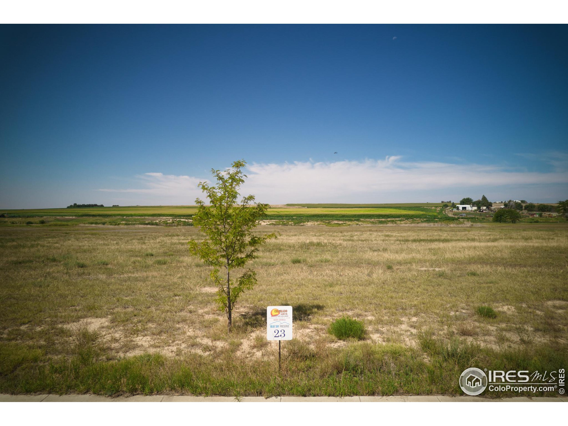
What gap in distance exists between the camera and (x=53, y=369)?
19.4ft

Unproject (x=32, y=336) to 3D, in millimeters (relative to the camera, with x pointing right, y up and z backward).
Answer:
(-8187, -3998, -8336)

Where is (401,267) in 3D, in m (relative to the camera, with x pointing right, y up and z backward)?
(8.30, -3.85, -18.19)

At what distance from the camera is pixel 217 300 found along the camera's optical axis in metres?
8.84

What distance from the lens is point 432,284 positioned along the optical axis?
14.0 m

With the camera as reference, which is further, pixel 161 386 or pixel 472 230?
pixel 472 230

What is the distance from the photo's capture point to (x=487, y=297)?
11797 mm

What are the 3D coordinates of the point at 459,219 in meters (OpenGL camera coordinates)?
(48.82, -1.70, -71.31)

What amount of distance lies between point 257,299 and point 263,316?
1.71 meters

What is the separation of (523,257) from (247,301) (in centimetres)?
2270

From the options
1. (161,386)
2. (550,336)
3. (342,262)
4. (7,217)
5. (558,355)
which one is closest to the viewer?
(161,386)

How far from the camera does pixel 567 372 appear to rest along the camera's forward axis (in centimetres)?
553

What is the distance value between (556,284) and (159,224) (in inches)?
2612

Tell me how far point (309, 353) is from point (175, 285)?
10.1m

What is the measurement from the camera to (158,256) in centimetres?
2284

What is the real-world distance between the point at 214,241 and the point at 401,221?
232 feet

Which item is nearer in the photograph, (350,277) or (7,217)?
(350,277)

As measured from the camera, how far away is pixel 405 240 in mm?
32562

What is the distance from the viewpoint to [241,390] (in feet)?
16.7

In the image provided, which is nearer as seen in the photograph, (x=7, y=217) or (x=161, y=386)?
(x=161, y=386)

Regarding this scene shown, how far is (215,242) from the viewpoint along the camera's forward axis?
8414 millimetres

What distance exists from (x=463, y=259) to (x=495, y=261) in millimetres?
1982

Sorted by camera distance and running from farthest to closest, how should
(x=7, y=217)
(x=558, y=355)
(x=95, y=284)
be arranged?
(x=7, y=217), (x=95, y=284), (x=558, y=355)
